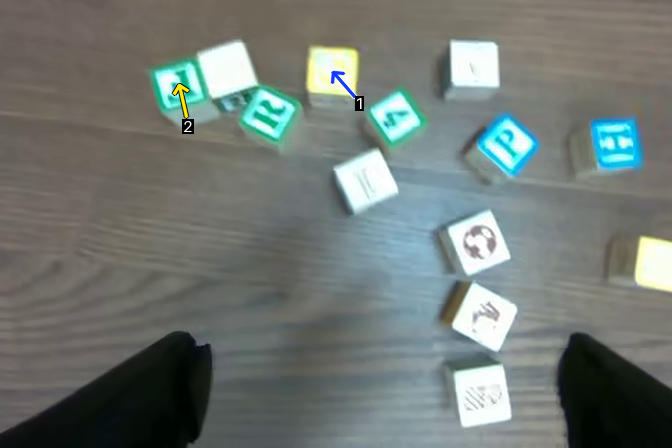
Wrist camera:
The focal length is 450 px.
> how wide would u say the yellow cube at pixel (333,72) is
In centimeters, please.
3.1
